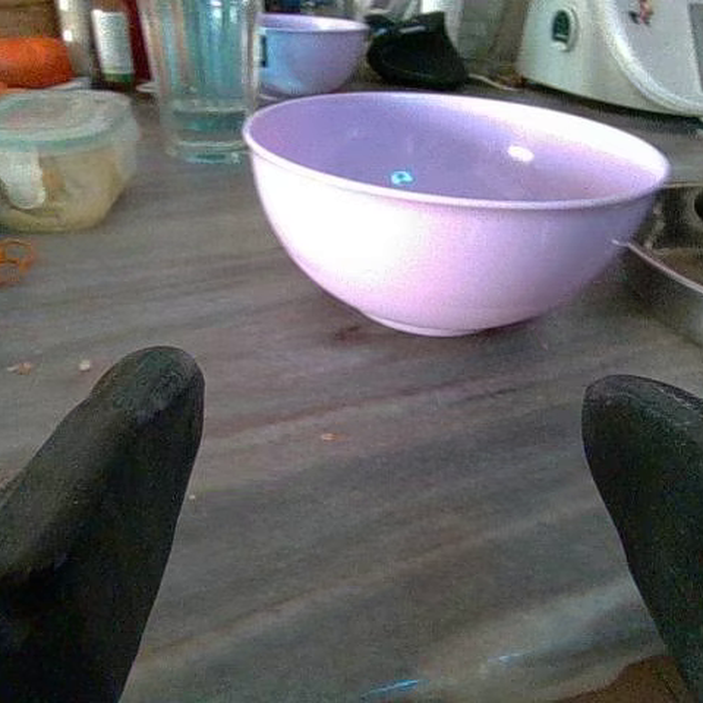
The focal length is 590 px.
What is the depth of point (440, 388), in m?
0.189
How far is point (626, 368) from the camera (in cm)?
20.4
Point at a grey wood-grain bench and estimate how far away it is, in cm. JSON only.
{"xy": [320, 485], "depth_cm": 15.3}
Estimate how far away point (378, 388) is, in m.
0.188
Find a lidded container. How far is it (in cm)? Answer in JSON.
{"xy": [44, 160], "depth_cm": 24.6}
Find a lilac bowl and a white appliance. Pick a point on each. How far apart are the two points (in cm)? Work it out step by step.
Lilac bowl: pixel (450, 205), depth ≈ 15.1 cm
White appliance: pixel (684, 50), depth ≈ 50.7 cm
Gap in the image plane ≈ 34.4 cm
Depth gap = 50.7 − 15.1 = 35.6 cm
Total distance = √(gap in the image plane² + depth gap²) = √(34.4² + 35.6²) = 49.5 cm
